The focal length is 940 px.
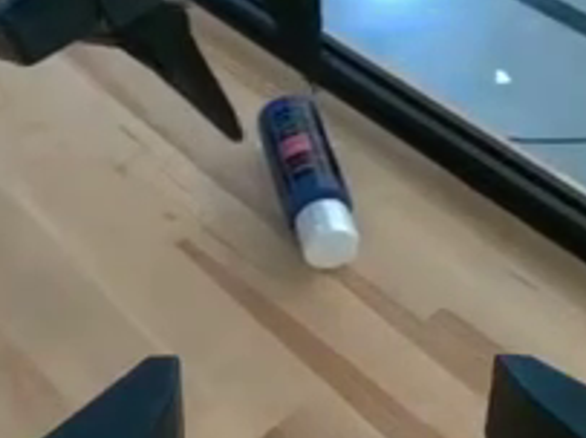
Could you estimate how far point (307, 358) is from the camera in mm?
418

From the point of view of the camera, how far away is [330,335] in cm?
42.7

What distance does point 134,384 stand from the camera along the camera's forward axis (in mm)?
94

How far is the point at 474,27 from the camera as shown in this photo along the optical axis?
6.796 ft

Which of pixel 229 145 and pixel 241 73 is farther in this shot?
pixel 241 73

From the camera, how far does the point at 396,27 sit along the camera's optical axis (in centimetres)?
207.7

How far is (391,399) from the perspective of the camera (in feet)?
1.32

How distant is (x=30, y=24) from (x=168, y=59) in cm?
5.9

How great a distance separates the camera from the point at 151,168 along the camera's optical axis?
1.655 feet

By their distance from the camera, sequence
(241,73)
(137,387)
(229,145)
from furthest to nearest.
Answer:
(241,73) → (229,145) → (137,387)

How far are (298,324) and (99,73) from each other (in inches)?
8.90

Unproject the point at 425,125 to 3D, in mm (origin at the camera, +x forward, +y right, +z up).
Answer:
(508, 71, 51)

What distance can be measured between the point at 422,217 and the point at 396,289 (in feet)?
0.16

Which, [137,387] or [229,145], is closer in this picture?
[137,387]

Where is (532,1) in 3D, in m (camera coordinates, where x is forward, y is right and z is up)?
(2.141, 0.542, 0.495)

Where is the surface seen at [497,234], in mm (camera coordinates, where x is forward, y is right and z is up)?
(470, 102, -8)

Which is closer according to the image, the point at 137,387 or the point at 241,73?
the point at 137,387

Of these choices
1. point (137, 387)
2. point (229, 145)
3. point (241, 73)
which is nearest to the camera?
point (137, 387)

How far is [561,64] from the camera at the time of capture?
196.8 centimetres

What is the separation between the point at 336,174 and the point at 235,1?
188mm

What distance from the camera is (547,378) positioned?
3.78 inches

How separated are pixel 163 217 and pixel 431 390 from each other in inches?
6.46
